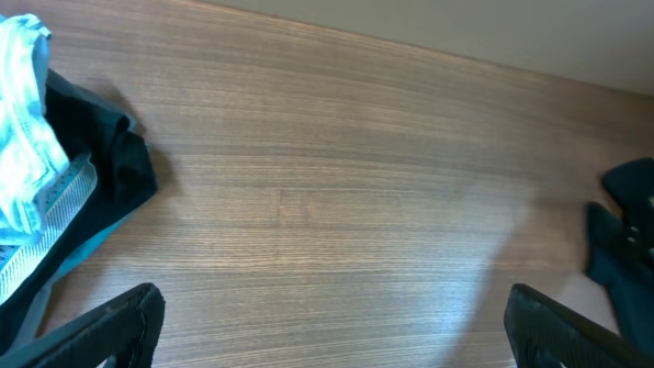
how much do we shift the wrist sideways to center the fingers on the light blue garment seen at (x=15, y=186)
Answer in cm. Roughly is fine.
21 centimetres left
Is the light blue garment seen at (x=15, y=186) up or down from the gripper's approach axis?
down
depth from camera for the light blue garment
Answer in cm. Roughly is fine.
23 centimetres
